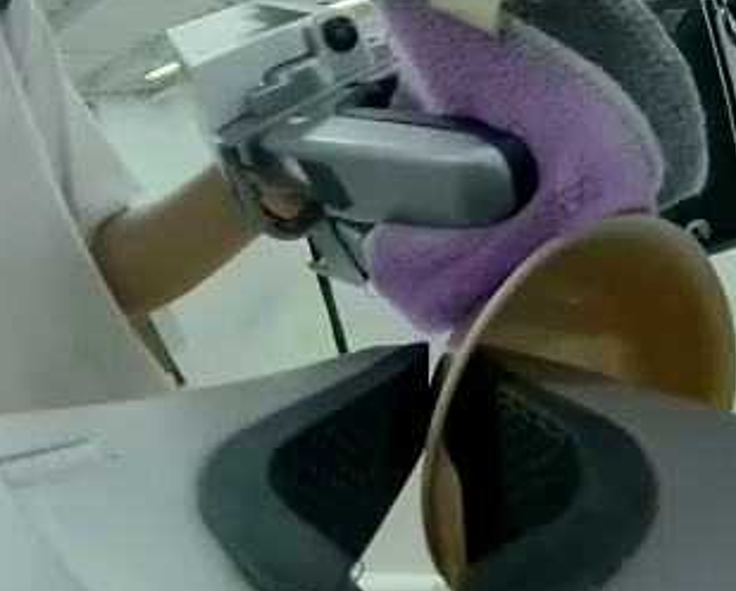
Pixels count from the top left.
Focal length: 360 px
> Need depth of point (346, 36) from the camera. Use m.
0.144
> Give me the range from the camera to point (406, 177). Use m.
0.098
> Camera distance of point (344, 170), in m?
0.112
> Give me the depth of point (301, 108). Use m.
0.142
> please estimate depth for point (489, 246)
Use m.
0.100
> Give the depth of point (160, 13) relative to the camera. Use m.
3.134
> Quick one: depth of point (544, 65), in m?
0.066
